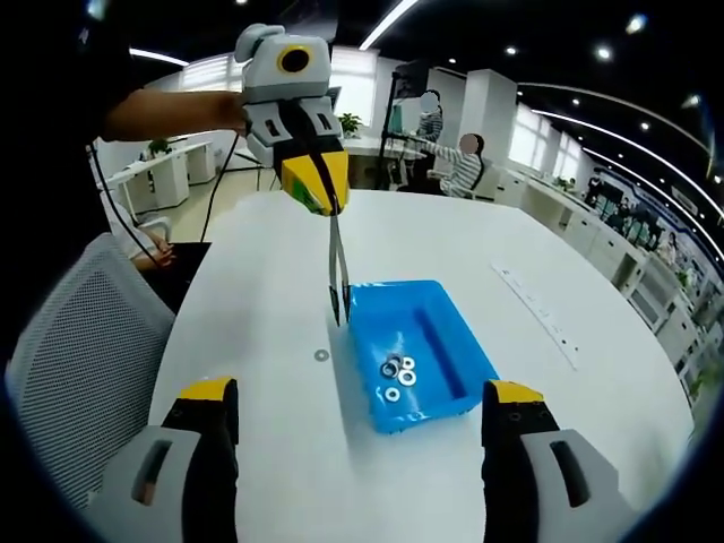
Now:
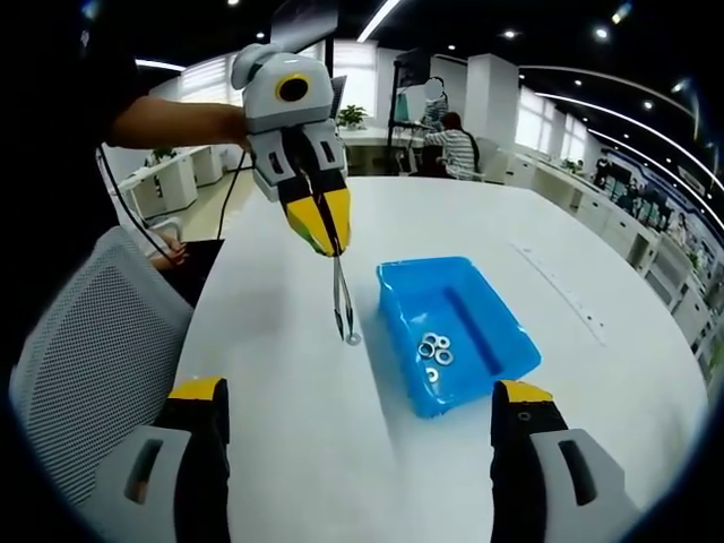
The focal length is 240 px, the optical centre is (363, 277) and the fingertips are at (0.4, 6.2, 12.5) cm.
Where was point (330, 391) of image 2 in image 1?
[298, 405]
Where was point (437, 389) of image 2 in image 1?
[398, 408]
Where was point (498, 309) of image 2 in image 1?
[463, 333]
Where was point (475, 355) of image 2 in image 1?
[440, 377]
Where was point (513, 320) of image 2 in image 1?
[476, 345]
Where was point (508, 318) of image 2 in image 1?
[472, 343]
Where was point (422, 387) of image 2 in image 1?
[383, 406]
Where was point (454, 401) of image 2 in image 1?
[414, 419]
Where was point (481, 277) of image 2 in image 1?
[449, 301]
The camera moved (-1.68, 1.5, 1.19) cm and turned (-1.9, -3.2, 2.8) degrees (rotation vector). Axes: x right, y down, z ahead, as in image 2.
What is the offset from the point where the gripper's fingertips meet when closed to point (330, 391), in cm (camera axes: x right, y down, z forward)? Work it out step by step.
In image 1: (298, 405)
Lens distortion: too large to triangulate
Depth ≈ 19.9 cm
Right of the camera ≈ -2.9 cm
Down from the camera ≈ 10.4 cm
From the fingertips = (right, down, depth) − fingertips = (-2.9, 10.4, 19.9) − (0.4, 6.2, 12.5) = (-3.3, 4.2, 7.4) cm
Between the fingers? no
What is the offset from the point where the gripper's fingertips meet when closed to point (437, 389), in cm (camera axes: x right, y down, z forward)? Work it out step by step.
In image 1: (398, 408)
Lens distortion: too large to triangulate
Depth ≈ 19.9 cm
Right of the camera ≈ 6.9 cm
Down from the camera ≈ 10.5 cm
From the fingertips = (right, down, depth) − fingertips = (6.9, 10.5, 19.9) − (0.4, 6.2, 12.5) = (6.5, 4.3, 7.4) cm
Between the fingers? no
